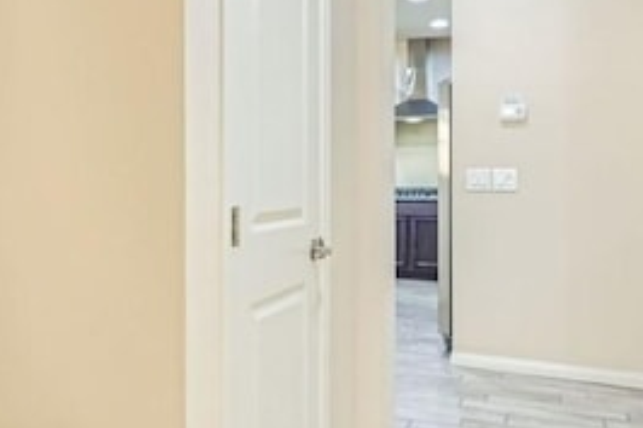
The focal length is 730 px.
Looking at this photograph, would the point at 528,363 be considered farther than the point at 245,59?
Yes

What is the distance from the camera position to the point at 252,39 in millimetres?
1786

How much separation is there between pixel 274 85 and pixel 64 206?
2.27 ft

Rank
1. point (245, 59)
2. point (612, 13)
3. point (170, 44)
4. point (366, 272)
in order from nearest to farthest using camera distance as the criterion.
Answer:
point (170, 44)
point (245, 59)
point (366, 272)
point (612, 13)

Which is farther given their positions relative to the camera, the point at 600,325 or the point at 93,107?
the point at 600,325

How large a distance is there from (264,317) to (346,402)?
38.3 inches

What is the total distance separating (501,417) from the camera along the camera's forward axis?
385 cm

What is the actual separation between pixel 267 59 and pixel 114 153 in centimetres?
58

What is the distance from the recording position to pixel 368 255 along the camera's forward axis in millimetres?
2894

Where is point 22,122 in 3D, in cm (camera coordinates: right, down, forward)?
(-67, -21, 154)

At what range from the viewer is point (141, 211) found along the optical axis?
4.78 feet

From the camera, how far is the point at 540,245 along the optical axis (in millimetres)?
4688

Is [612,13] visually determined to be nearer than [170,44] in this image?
No

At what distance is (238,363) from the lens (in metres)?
1.74

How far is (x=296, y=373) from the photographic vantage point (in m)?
2.17

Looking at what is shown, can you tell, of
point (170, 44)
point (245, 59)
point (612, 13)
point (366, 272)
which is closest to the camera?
point (170, 44)

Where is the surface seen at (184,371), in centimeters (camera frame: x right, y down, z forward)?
(-28, 31, 145)

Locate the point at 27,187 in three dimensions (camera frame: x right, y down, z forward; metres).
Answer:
(-0.66, -0.06, 1.54)

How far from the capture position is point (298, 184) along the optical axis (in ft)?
7.00

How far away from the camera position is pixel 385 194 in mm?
2909

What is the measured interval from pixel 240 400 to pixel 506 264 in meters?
3.25

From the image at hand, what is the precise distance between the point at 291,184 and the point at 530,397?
2.63 m

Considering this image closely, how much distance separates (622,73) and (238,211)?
3.42 m
